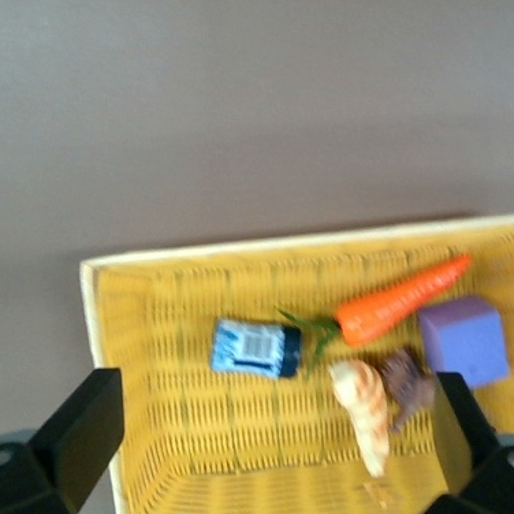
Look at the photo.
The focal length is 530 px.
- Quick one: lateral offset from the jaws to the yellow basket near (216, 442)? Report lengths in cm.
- I'd say 8.6 cm left.
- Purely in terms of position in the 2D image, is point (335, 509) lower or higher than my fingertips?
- In the 2D image, point (335, 509) appears lower than the fingertips.
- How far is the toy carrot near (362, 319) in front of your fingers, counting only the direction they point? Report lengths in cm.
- It's 30.2 cm.
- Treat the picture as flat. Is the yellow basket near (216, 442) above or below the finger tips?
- In the picture, the yellow basket near (216, 442) is below the finger tips.
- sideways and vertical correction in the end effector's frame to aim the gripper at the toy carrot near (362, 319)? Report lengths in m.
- The gripper should go 0.053 m right and 0.091 m down.
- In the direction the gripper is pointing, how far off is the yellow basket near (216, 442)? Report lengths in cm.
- 32.9 cm in the pointing direction.
